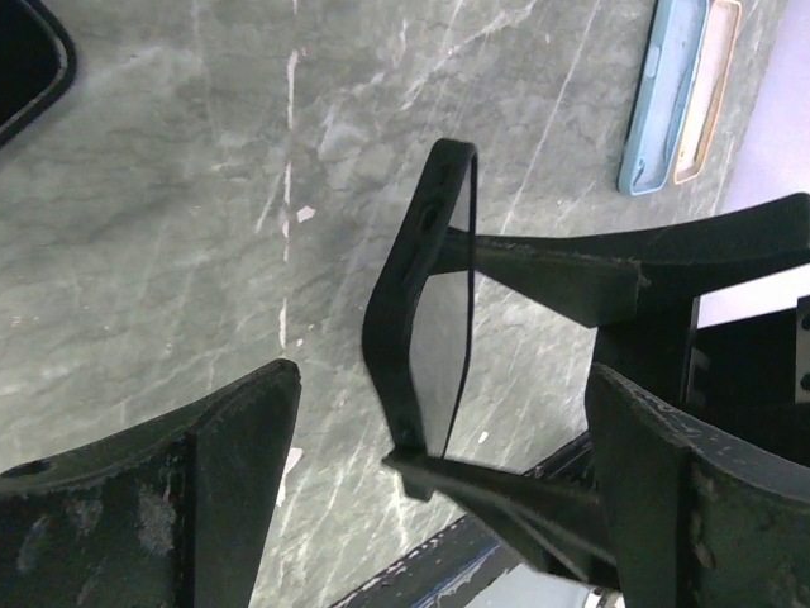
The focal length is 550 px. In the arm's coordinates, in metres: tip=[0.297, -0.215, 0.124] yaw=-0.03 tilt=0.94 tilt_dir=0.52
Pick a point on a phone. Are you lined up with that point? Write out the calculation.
Phone: pixel (0, 44)
Going straight down, the gripper lands at: (233, 267)
Offset right in the image ≈ -0.054 m
Offset up in the image ≈ 0.079 m
Image right, in the arm's axes = (cos(yaw), sin(yaw)) = (cos(-0.03), sin(-0.03)) = (1.000, -0.030)
Image up, in the arm's axes = (-sin(yaw), cos(yaw)) = (0.030, 1.000)
Move = offset right × image right + offset up × image up = -0.054 × (1.000, -0.030) + 0.079 × (0.030, 1.000) = (-0.052, 0.081) m
New position = tip + move = (0.297, -0.215) + (-0.052, 0.081) = (0.245, -0.134) m
Length of the move = √((-0.052)² + 0.081²) = 0.096 m
Lined up (within 0.02 m)? 0.096 ≥ 0.02, so no
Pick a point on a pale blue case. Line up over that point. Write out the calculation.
Pale blue case: pixel (667, 75)
Going straight down, the gripper lands at: (233, 267)
Offset right in the image ≈ 0.362 m
Offset up in the image ≈ 0.059 m
Image right, in the arm's axes = (cos(yaw), sin(yaw)) = (cos(-0.03), sin(-0.03)) = (1.000, -0.030)
Image up, in the arm's axes = (-sin(yaw), cos(yaw)) = (0.030, 1.000)
Move = offset right × image right + offset up × image up = 0.362 × (1.000, -0.030) + 0.059 × (0.030, 1.000) = (0.364, 0.048) m
New position = tip + move = (0.297, -0.215) + (0.364, 0.048) = (0.661, -0.167) m
Length of the move = √(0.364² + 0.048²) = 0.367 m
Already lined up (within 0.02 m)? 0.367 ≥ 0.02, so no
